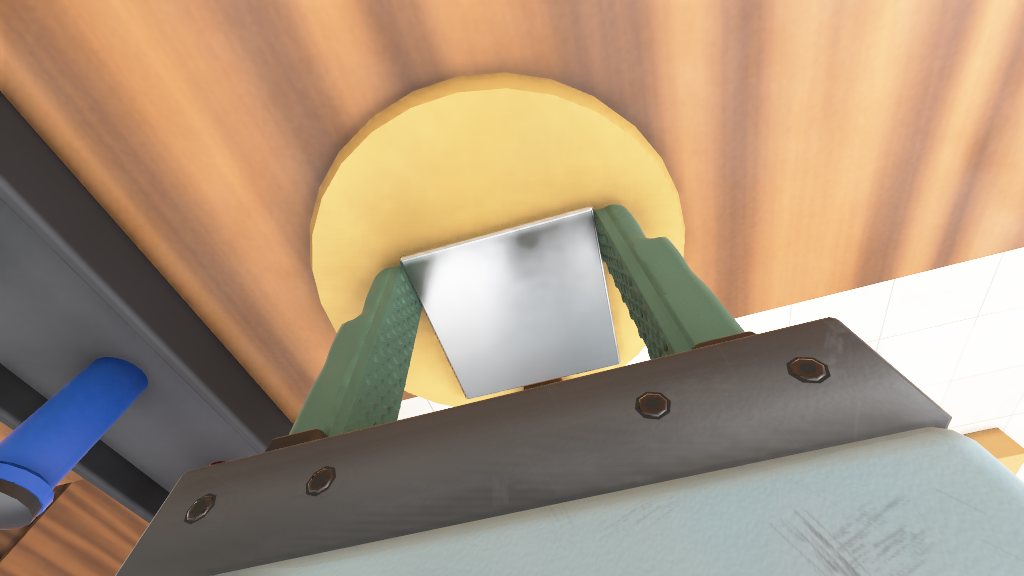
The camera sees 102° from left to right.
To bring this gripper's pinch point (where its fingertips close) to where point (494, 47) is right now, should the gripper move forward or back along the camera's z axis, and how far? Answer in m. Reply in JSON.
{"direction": "back", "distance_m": 0.023}

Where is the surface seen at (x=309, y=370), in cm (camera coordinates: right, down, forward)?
(-9.5, 3.9, 19.6)

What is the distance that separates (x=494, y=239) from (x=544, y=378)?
0.07m

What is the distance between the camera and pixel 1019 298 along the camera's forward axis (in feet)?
4.31

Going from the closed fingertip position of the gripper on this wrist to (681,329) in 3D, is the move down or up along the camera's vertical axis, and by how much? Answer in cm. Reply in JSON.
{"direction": "down", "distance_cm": 1.8}

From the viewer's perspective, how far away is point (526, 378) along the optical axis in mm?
181

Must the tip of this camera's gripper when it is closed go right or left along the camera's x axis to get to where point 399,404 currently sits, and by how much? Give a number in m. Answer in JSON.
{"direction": "left", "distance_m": 0.028}

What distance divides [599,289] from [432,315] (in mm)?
64

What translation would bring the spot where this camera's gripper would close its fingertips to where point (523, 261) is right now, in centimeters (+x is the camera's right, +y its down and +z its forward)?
(0.7, 0.0, -0.3)

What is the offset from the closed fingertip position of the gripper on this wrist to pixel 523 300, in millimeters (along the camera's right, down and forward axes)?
(8, 15, 6)

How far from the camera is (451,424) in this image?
6.5 cm

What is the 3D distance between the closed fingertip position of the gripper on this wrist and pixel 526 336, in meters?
0.03

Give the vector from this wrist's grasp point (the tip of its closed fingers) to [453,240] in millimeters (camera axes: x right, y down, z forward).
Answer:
(-17, -7, -5)

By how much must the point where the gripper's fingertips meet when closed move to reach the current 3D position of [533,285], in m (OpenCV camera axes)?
(0.011, 0.009, 0.003)

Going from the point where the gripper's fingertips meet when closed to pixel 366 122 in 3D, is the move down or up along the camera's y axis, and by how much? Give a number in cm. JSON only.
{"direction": "up", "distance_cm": 4.5}

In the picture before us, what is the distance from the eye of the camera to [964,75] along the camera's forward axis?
0.14m

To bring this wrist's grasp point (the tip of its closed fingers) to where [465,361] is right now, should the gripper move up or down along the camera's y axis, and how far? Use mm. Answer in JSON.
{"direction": "down", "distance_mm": 40}

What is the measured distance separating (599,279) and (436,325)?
65 mm

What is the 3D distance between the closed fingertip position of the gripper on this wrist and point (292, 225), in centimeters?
8.0

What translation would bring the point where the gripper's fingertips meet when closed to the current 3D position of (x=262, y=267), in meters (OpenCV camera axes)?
(-0.096, 0.002, 0.013)
